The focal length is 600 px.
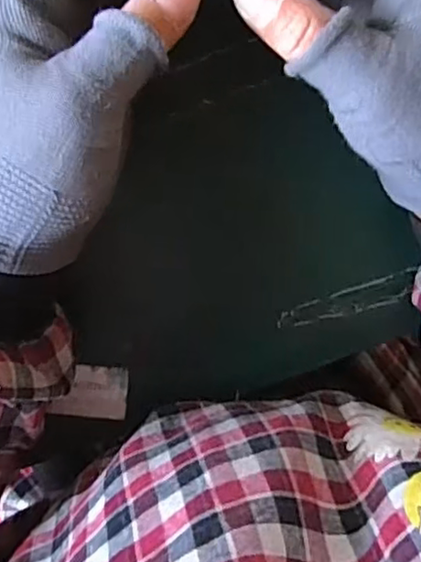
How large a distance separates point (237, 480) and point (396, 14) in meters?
0.162

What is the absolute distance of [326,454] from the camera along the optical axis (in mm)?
240

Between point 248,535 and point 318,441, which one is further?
point 318,441

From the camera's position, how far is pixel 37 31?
0.181m

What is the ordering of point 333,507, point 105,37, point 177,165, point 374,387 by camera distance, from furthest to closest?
point 374,387 → point 177,165 → point 333,507 → point 105,37

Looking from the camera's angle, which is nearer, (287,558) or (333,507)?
(287,558)

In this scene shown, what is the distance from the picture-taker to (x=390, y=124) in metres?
0.192

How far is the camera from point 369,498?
22.0 centimetres

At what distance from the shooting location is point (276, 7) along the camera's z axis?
0.606 ft

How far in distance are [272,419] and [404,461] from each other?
0.162 feet

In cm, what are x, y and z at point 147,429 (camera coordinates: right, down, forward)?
(-2.7, 6.0, 27.0)

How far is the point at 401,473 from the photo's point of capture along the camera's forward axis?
0.711 feet

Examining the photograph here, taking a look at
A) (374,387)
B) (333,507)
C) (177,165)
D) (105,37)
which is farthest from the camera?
(374,387)

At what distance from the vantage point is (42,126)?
0.581 feet

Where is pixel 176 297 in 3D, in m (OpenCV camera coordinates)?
(-0.019, 0.007, 0.347)

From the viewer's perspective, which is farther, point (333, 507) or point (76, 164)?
point (333, 507)

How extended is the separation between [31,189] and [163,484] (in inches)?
4.38

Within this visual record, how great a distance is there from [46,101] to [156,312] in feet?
0.590

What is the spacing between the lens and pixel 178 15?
185mm

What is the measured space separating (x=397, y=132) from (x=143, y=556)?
0.501ft

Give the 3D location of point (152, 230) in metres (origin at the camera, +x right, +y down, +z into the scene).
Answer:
(-0.032, -0.029, 0.330)

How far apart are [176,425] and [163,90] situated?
168mm

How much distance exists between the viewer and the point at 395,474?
21.8 cm
